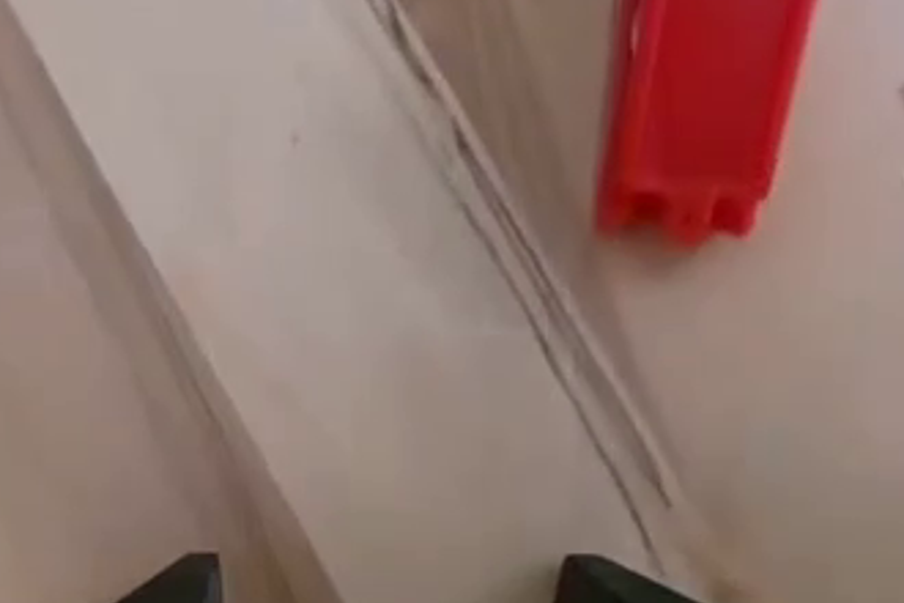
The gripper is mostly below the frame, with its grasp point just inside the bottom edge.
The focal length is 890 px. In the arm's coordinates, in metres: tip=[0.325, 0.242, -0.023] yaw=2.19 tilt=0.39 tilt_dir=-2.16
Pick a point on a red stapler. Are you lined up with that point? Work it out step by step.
Red stapler: pixel (710, 72)
Where the gripper would land: (410, 587)
Offset right in the image ≈ 0.031 m
Offset up in the image ≈ 0.056 m
Image right, in the arm's axes = (cos(yaw), sin(yaw)) = (cos(2.19), sin(2.19)) = (-0.580, 0.814)
Image up, in the arm's axes = (-sin(yaw), cos(yaw)) = (-0.814, -0.580)
Move = offset right × image right + offset up × image up = 0.031 × (-0.580, 0.814) + 0.056 × (-0.814, -0.580) = (-0.064, -0.007) m
Target = tip + move = (0.325, 0.242) + (-0.064, -0.007) = (0.261, 0.235) m
Length of the move = √((-0.064)² + (-0.007)²) = 0.064 m
Lined up (within 0.02 m)? 0.064 ≥ 0.02, so no
